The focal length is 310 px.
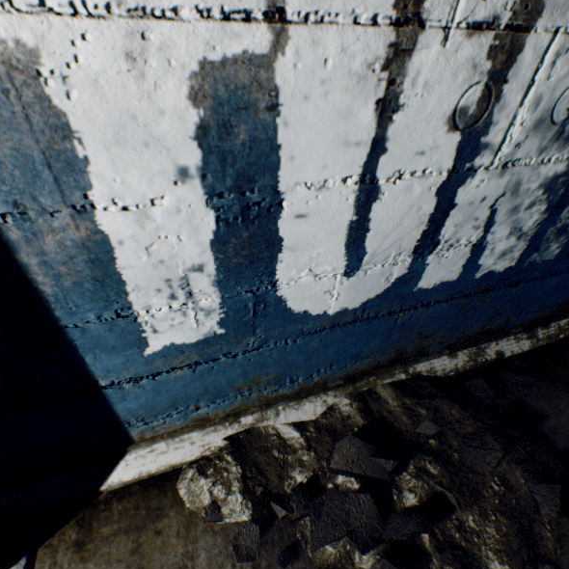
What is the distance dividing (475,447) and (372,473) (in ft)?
1.60

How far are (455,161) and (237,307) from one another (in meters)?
0.81

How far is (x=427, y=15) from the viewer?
658 mm

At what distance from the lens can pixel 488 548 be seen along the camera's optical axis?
4.12ft

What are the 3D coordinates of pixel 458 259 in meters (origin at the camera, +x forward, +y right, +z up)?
(1.28, 0.71, 0.10)

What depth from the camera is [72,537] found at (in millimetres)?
1211

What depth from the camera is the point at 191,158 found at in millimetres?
675

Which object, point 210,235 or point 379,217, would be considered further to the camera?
point 379,217

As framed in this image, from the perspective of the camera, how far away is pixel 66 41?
492mm

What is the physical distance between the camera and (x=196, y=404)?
4.29 ft

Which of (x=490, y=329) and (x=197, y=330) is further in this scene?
(x=490, y=329)

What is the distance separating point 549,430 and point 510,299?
0.71 m

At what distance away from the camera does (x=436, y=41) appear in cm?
70

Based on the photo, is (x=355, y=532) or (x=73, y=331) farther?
(x=355, y=532)

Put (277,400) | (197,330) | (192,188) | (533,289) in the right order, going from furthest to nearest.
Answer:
1. (533,289)
2. (277,400)
3. (197,330)
4. (192,188)

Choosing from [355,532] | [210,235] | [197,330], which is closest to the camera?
[210,235]

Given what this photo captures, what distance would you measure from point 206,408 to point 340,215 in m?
1.01

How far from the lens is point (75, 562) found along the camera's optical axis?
1158mm

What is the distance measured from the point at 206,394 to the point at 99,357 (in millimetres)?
481

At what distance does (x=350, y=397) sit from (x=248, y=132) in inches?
55.4

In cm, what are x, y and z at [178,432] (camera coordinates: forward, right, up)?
(137, -47, -66)

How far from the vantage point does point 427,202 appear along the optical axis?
1010 mm

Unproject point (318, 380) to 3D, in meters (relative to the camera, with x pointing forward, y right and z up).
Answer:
(1.54, 0.17, -0.48)
